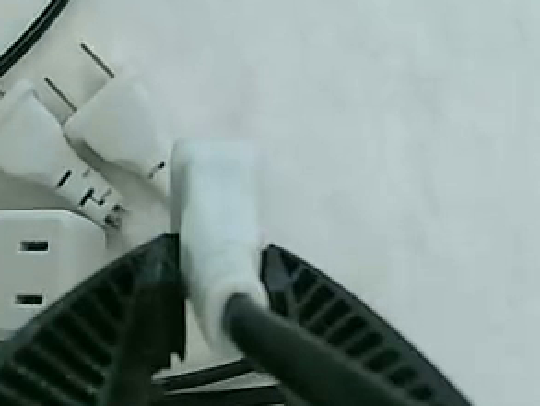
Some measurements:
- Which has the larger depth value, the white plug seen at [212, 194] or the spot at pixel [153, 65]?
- The spot at pixel [153, 65]
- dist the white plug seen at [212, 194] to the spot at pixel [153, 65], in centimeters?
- 9.5 cm
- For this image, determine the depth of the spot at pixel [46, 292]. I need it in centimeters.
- 18.2 cm
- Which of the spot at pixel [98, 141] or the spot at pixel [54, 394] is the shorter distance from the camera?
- The spot at pixel [54, 394]
